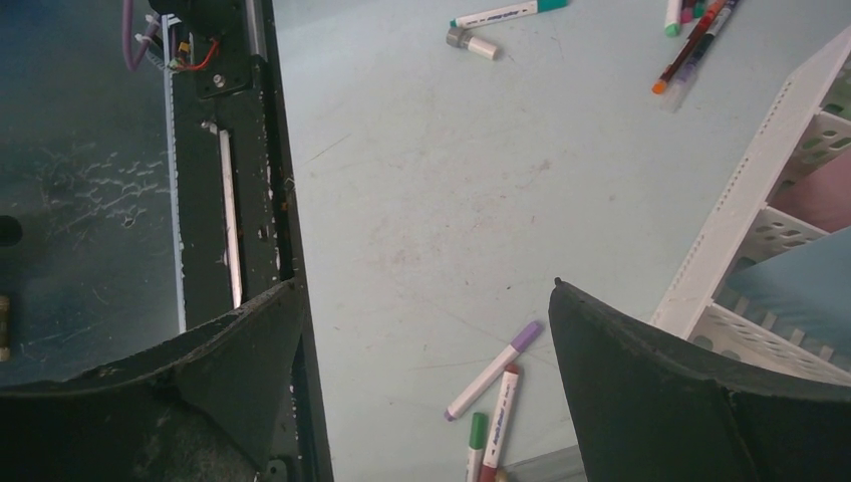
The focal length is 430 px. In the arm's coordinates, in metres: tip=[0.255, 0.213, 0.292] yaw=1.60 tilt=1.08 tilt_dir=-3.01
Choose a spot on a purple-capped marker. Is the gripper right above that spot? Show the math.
Purple-capped marker: at (524, 338)
Spot straight below the gripper: (479, 307)
Offset right in the picture ≈ 0.042 m
Offset up in the picture ≈ -0.029 m
Picture right, in the arm's axes = (cos(yaw), sin(yaw)) = (cos(1.60), sin(1.60)) = (-0.029, 1.000)
Picture up, in the arm's axes = (-sin(yaw), cos(yaw)) = (-1.000, -0.029)
Move = offset right × picture right + offset up × picture up = 0.042 × (-0.029, 1.000) + (-0.029) × (-1.000, -0.029) = (0.028, 0.043) m
Target = tip + move = (0.255, 0.213) + (0.028, 0.043) = (0.283, 0.256) m
Distance to move = √(0.028² + 0.043²) = 0.051 m
Lined up (within 0.02 m)? 0.051 ≥ 0.02, so no
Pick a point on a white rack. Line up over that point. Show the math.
White rack: at (802, 138)
Spot straight below the gripper: (479, 307)
Offset right in the picture ≈ 0.258 m
Offset up in the picture ≈ 0.127 m
Picture right, in the arm's axes = (cos(yaw), sin(yaw)) = (cos(1.60), sin(1.60)) = (-0.029, 1.000)
Picture up, in the arm's axes = (-sin(yaw), cos(yaw)) = (-1.000, -0.029)
Move = offset right × picture right + offset up × picture up = 0.258 × (-0.029, 1.000) + 0.127 × (-1.000, -0.029) = (-0.134, 0.254) m
Target = tip + move = (0.255, 0.213) + (-0.134, 0.254) = (0.121, 0.467) m
Distance to move = √((-0.134)² + 0.254²) = 0.287 m
Lined up already (within 0.02 m)? 0.287 ≥ 0.02, so no
